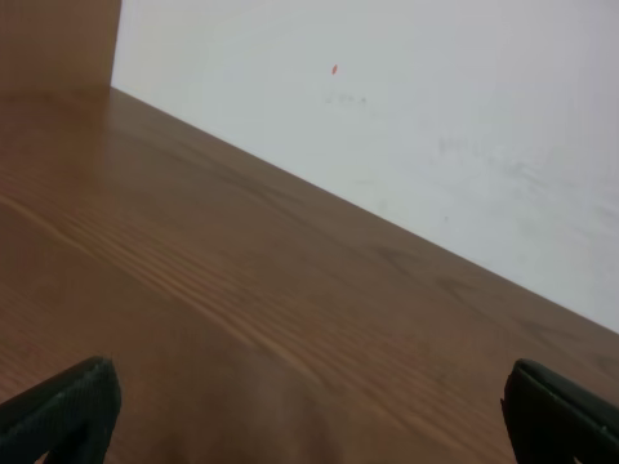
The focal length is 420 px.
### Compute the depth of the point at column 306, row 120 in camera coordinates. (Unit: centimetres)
62 centimetres.

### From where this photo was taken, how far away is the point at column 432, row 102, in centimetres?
55 centimetres.

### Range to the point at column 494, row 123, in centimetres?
54 centimetres.

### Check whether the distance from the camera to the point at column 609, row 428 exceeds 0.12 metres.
Nope.

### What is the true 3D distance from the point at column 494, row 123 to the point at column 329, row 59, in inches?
9 inches.

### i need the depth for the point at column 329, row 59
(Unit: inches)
23 inches.

